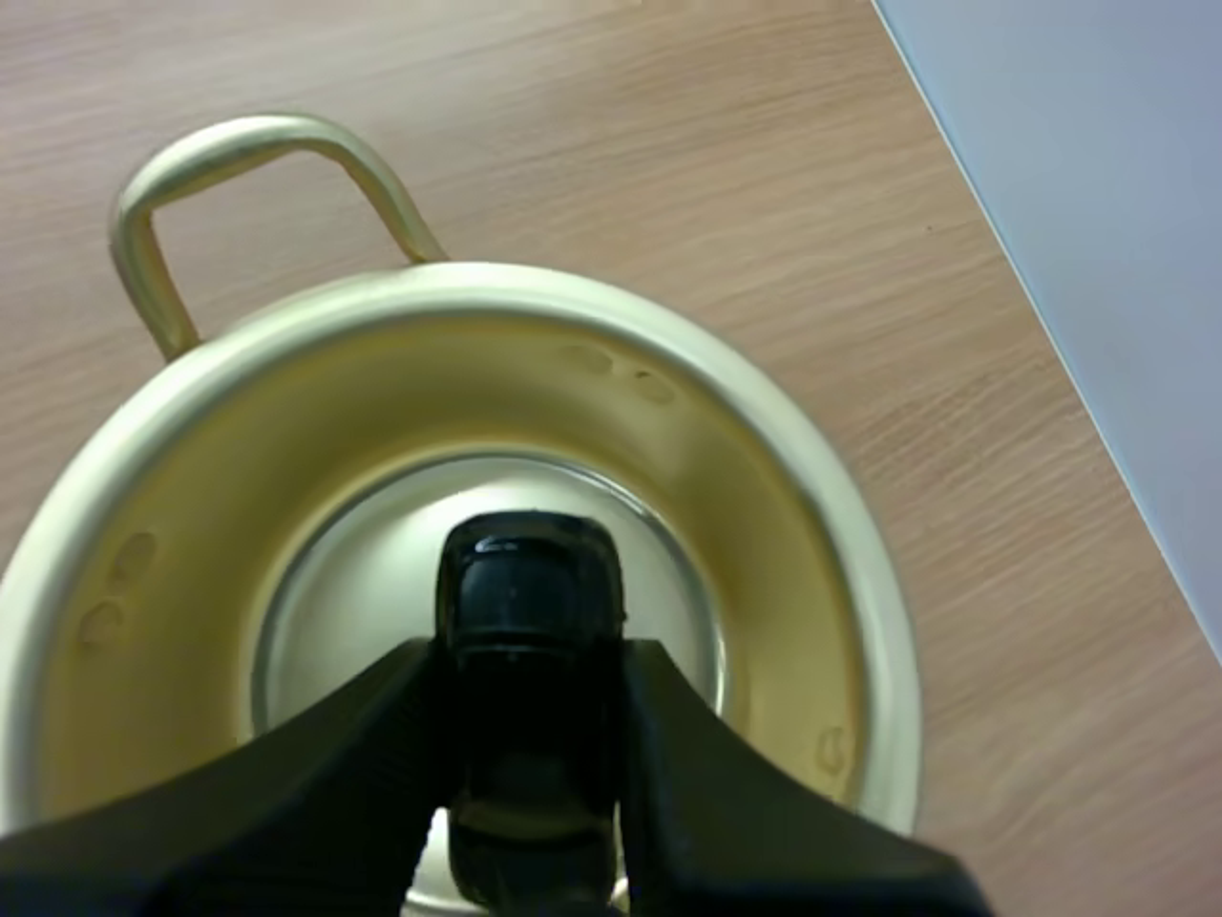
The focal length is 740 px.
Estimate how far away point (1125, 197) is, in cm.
23.8
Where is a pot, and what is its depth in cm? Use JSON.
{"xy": [375, 428], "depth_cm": 17.5}
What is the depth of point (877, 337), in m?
0.227
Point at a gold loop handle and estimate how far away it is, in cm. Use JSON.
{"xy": [214, 153], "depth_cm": 13.3}
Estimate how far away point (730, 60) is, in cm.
24.4
